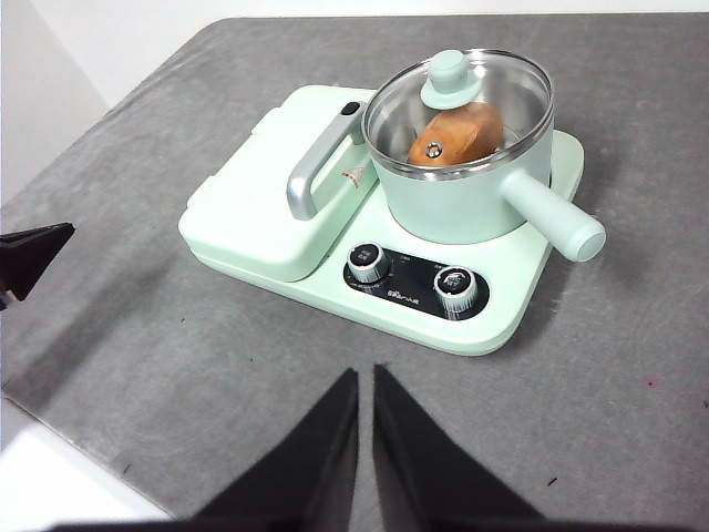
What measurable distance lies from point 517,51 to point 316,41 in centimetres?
35.8

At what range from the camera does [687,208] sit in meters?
0.46

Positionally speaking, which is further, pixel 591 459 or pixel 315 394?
pixel 315 394

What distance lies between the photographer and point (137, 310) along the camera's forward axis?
1.895 feet

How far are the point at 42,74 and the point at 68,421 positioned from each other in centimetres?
121.9

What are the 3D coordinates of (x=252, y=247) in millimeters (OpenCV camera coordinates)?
(-104, -16, 466)

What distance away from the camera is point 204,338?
20.66 inches

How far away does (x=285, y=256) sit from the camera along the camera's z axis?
1.471 ft

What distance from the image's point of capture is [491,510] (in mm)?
67

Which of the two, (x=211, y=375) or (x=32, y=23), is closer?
(x=211, y=375)

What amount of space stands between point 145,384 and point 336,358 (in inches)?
7.97

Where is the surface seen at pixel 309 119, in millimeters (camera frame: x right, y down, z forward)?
(-60, -163, 561)

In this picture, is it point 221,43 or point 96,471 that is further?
point 221,43

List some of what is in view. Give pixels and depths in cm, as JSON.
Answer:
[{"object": "potato", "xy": [461, 135], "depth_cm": 40.3}, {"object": "lid", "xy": [503, 83], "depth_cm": 43.0}, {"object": "grey table", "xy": [620, 367], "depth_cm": 39.2}, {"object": "small steamer", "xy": [465, 205], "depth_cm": 39.8}]

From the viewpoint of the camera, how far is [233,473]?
0.43 m

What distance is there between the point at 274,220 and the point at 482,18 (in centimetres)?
51.5

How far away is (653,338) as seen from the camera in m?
0.40

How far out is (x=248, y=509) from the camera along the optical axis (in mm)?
68
